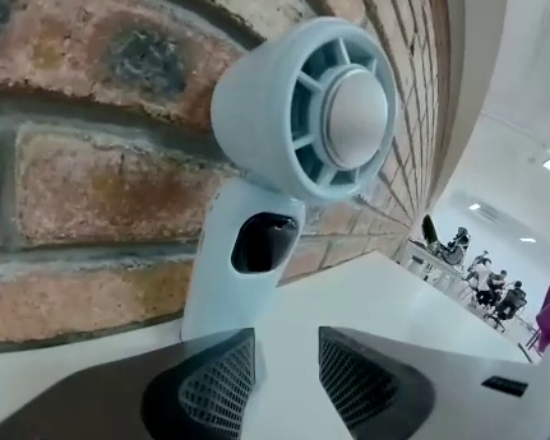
- What's the distance to the point at (156,140) from the camera position?
- 78 millimeters
- In terms of depth, which comes first from the camera: the point at (426,128) or the point at (278,315)?
- the point at (278,315)
- What's the straight distance from the point at (426,128) over to the point at (156,140)?
- 650 millimeters
- How far off is the point at (278,315) from the point at (209,128)?
- 167 millimeters
- What's the range from the camera to the point at (200,189)?
- 104 millimeters
- Distance from camera: which is greater, the point at (397,194) or the point at (175,336)?
- the point at (397,194)
